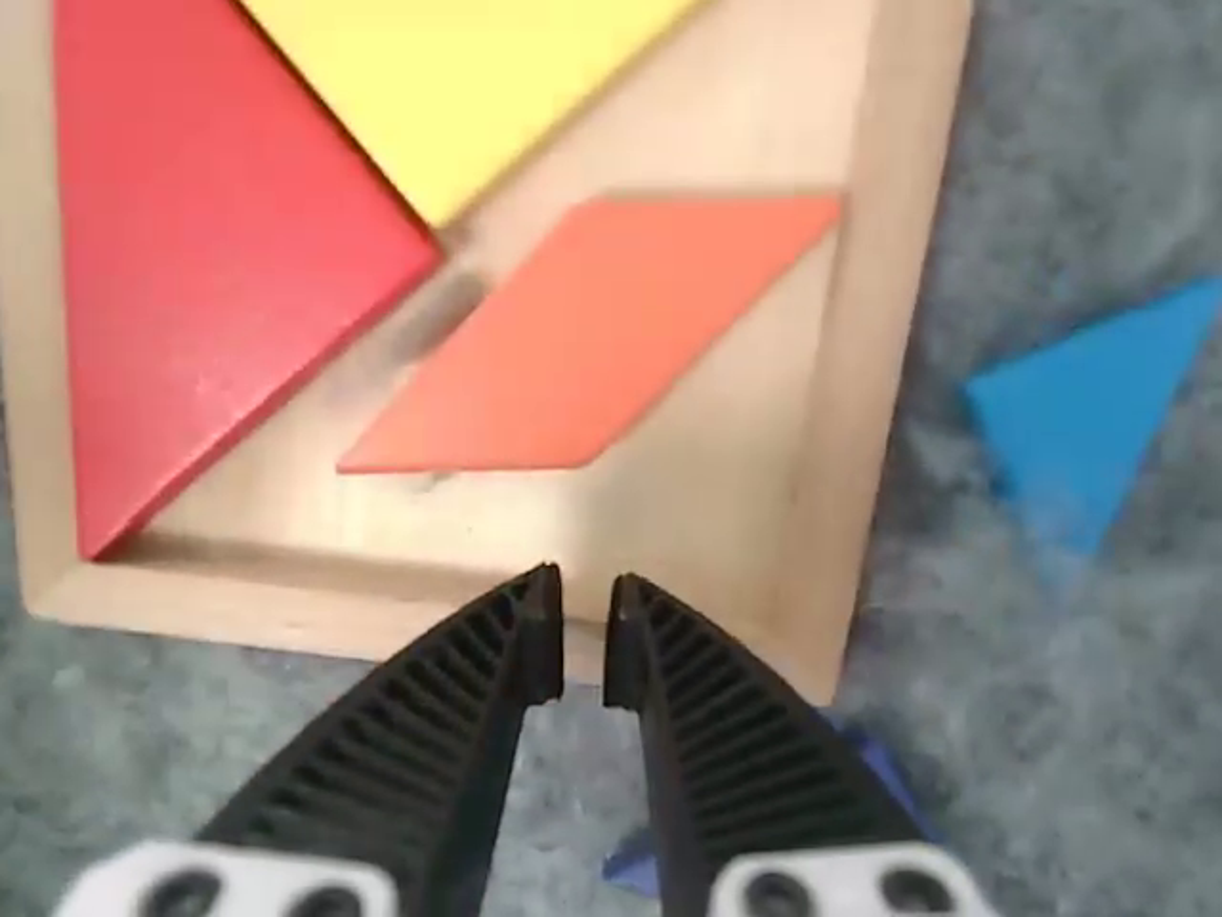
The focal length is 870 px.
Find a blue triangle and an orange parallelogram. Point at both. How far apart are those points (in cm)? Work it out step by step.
Blue triangle: pixel (1089, 430), depth: about 11.0 cm
Orange parallelogram: pixel (594, 325), depth: about 11.6 cm
Offset in the image plane: about 6.4 cm
Depth offset = 11.6 - 11.0 = 0.6 cm
Distance = sqrt(offset in the image plane^2 + depth offset^2) = sqrt(6.4^2 + 0.6^2) = 6.4 cm
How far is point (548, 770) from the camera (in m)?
0.140
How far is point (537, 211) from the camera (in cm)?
11.7
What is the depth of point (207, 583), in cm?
13.0
